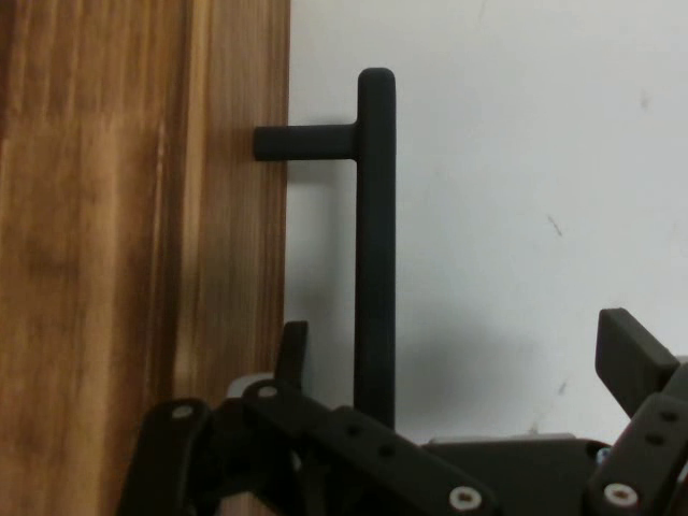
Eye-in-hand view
depth of the handle at pixel x=375, y=235 relative to pixel x=552, y=444, how much more
[metres]
0.123 m.
Order pixel x=24, y=88 and the white table at pixel x=517, y=161 by distance to the camera: which is closest?
Pixel x=24, y=88.
Which sits in front relative to the camera, pixel x=282, y=268 or pixel x=259, y=400?
Pixel x=259, y=400.
Let me know the depth of pixel x=133, y=488. [metres]
0.105 m.
What depth would a depth sensor at the camera report for pixel x=521, y=52? [metres]
0.297 m.
From this vantage point, how far off is pixel x=202, y=374? [metres]
0.190 m.
